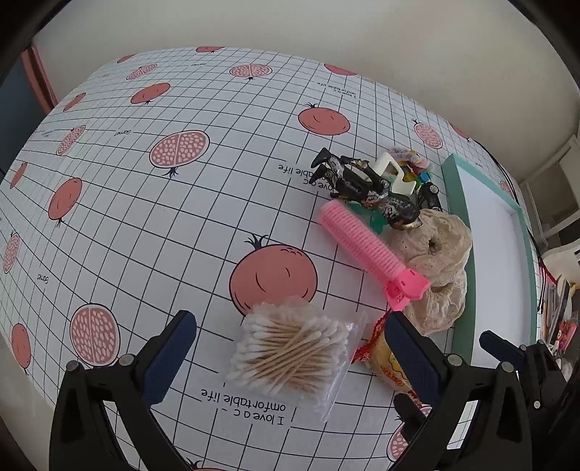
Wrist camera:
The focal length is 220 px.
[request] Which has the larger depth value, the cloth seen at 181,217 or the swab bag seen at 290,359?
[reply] the cloth
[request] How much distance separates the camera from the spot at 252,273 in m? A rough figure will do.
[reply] ~0.18 m
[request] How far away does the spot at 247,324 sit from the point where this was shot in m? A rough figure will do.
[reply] ~0.14 m
